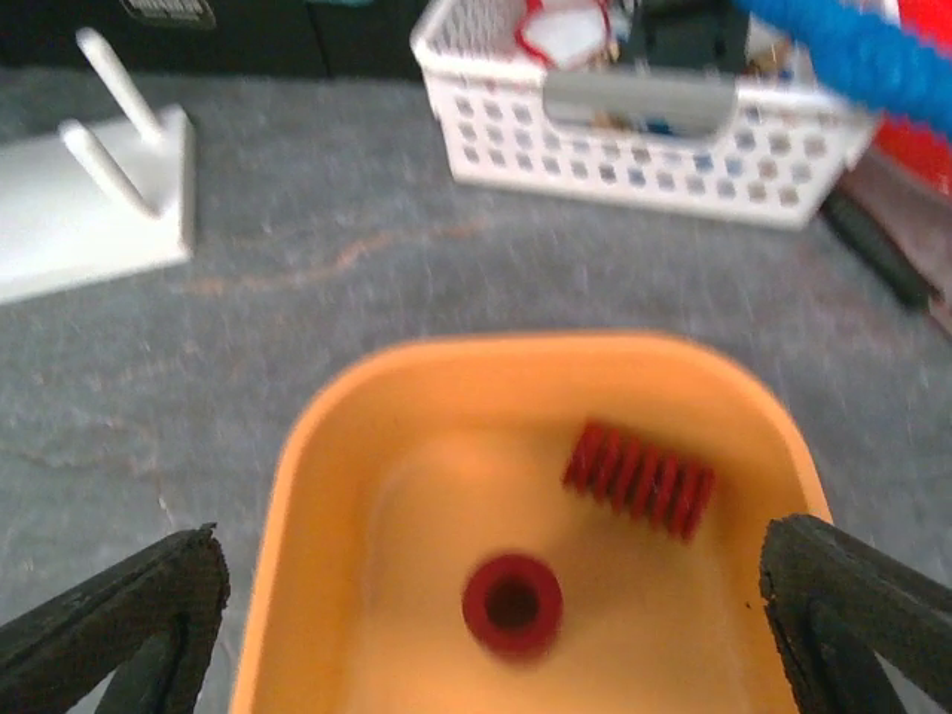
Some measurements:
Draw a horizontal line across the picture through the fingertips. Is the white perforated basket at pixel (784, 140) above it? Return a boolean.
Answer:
True.
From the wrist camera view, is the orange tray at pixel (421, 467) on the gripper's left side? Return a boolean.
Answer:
True
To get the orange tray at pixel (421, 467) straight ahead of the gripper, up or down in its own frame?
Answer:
Down.
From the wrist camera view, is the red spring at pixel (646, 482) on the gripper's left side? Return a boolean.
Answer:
False
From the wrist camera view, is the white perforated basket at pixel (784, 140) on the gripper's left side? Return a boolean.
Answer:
False
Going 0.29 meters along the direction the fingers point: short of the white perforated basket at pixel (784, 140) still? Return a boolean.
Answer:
False
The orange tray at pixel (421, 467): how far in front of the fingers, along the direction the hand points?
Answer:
12.0 centimeters.
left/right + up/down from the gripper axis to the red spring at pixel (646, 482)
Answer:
Right by 6.0 centimeters; down by 6.2 centimeters.
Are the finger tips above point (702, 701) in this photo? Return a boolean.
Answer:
True.
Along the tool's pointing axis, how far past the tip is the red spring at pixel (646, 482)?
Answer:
9.5 centimeters.
